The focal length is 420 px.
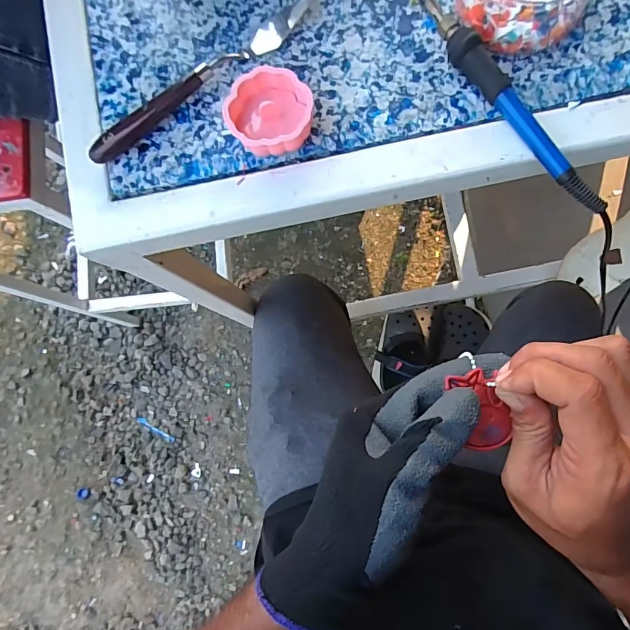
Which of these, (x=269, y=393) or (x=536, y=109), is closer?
(x=536, y=109)

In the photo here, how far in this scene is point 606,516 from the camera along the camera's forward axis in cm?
18.0

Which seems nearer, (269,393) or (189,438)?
(269,393)

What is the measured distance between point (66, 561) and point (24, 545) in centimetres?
11.8

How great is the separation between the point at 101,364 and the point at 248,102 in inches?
41.21

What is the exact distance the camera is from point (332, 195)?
0.995ft

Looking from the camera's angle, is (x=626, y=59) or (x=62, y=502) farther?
(x=62, y=502)

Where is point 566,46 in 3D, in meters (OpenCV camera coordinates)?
(0.176, -0.185, 0.293)

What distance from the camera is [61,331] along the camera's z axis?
1.201 m

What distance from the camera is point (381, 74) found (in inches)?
12.26

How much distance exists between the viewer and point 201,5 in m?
0.341

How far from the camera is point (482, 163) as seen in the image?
289mm

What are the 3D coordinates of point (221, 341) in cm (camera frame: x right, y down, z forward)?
(-23.7, 7.6, 113.5)

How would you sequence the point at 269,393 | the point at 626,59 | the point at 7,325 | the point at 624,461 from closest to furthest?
the point at 624,461 < the point at 626,59 < the point at 269,393 < the point at 7,325

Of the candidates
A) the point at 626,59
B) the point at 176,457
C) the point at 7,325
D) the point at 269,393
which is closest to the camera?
the point at 626,59

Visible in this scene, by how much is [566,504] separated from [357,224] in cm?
98.5

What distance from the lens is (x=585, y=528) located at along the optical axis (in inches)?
7.35

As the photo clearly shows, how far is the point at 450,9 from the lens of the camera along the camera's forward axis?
1.024 ft

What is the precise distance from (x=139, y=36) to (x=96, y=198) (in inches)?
4.92

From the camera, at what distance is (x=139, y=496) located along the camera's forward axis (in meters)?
1.099

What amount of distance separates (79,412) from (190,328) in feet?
1.178

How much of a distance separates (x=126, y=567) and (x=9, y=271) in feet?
2.780

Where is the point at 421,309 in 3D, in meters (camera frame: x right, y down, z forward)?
(0.253, -0.010, 0.978)
